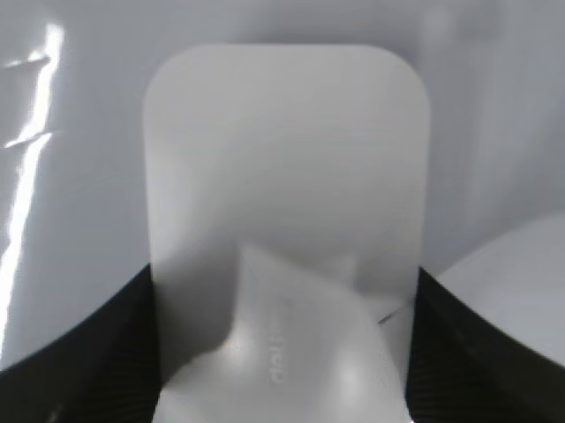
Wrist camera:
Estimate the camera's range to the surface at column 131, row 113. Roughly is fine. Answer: Around 12 cm.
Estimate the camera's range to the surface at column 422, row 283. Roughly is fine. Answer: Around 10 cm.
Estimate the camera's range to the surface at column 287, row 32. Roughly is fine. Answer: Around 11 cm.
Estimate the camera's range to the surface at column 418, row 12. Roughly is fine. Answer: Around 11 cm.
